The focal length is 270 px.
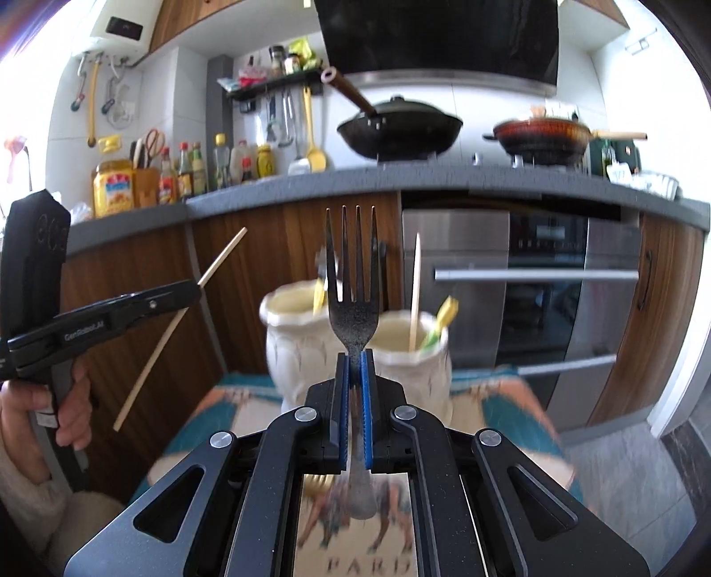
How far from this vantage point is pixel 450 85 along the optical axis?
2.550ft

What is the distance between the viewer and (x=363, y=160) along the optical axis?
94.7cm

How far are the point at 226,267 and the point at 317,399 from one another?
55.2 cm

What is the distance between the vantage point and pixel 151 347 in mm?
432

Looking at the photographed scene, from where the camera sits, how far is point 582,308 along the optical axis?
44.6cm

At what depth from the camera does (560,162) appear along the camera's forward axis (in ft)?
1.777

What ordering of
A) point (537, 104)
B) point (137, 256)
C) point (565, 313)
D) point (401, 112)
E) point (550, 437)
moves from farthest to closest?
point (537, 104)
point (401, 112)
point (565, 313)
point (137, 256)
point (550, 437)

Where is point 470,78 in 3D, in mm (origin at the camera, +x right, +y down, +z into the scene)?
(424, -796, 712)

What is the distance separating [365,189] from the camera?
43.1cm

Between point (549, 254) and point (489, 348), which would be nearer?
point (549, 254)

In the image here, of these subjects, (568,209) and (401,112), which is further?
(401,112)

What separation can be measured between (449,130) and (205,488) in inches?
30.67

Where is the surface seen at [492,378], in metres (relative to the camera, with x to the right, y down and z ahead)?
(0.182, 0.113, 0.320)

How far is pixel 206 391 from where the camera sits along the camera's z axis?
58.6cm

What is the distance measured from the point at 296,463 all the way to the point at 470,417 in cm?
26.6

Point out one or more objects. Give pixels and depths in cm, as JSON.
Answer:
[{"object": "white ceramic double holder", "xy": [312, 347], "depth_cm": 21.4}, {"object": "silver fork", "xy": [353, 307], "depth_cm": 13.0}, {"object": "patterned mat", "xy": [501, 395], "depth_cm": 28.7}]

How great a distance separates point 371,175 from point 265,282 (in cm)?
30.6

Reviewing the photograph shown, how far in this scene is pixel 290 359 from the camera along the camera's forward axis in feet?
0.707
